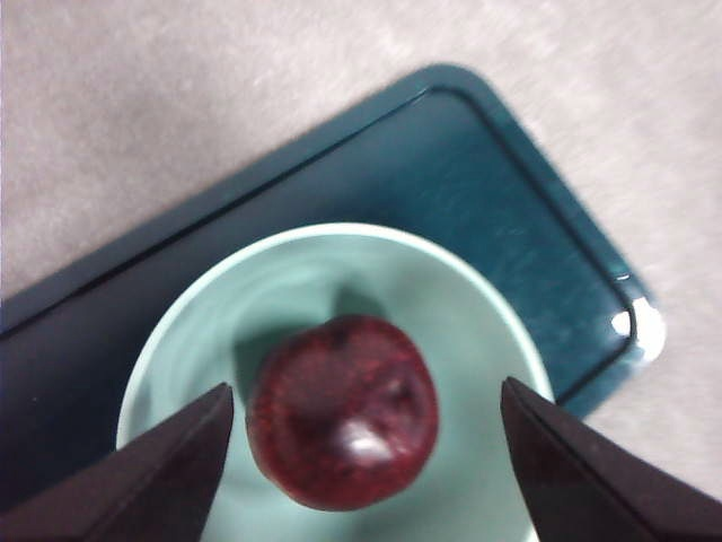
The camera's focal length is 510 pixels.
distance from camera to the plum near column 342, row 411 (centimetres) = 14.9
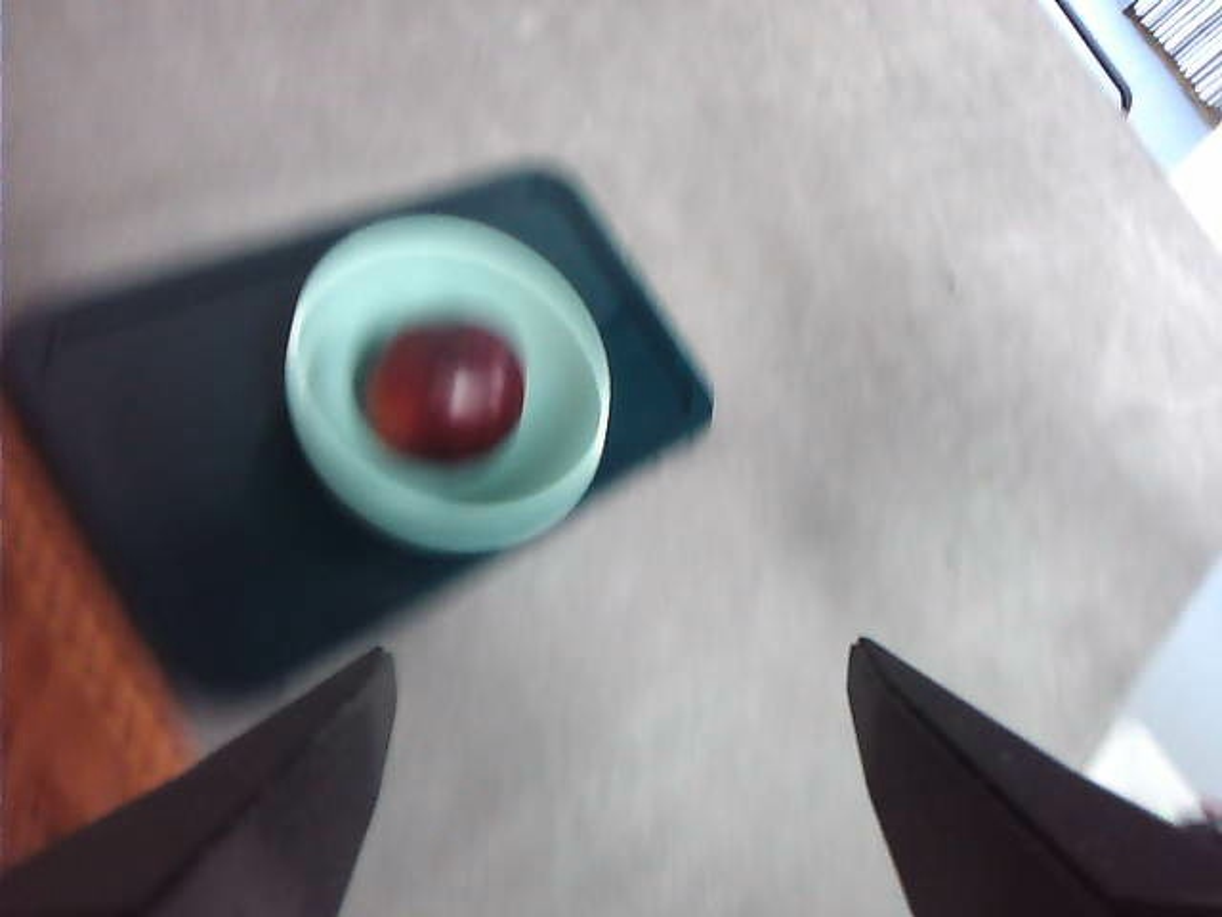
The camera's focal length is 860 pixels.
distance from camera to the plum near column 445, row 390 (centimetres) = 32.7
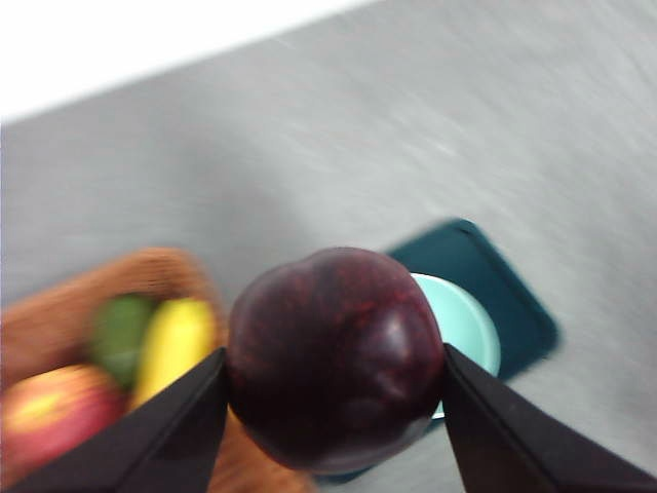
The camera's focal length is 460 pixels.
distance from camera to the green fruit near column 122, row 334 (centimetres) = 36.7
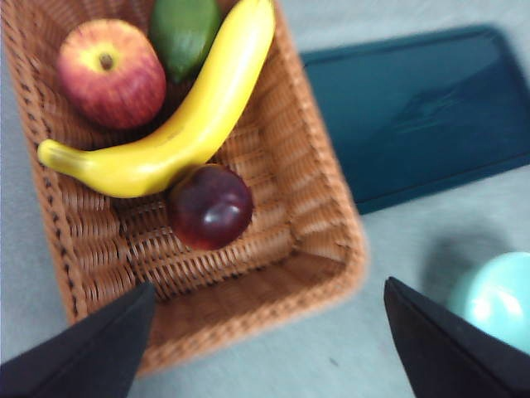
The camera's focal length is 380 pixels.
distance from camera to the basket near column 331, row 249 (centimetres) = 27.8
